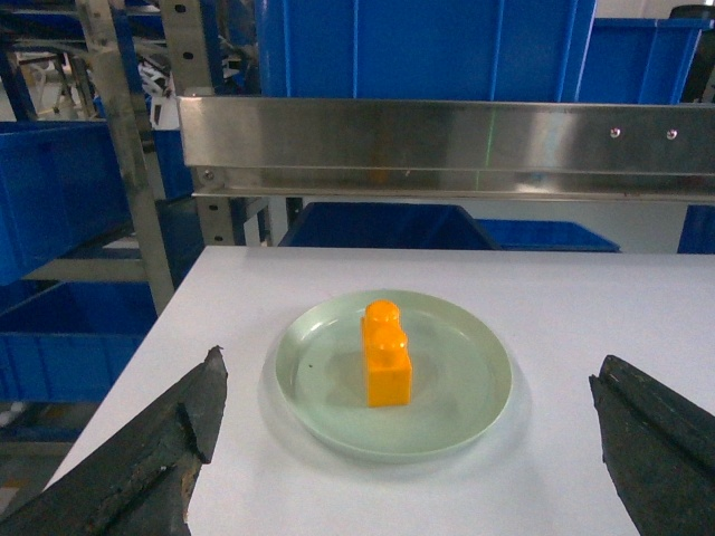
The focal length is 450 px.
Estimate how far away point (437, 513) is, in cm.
26.7
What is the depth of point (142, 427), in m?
0.076
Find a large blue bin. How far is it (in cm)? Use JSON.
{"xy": [63, 195], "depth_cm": 63.9}
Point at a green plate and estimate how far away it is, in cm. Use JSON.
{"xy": [460, 362], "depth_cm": 36.9}
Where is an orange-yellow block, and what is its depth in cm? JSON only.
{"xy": [388, 365], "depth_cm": 31.3}
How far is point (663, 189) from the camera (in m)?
0.479
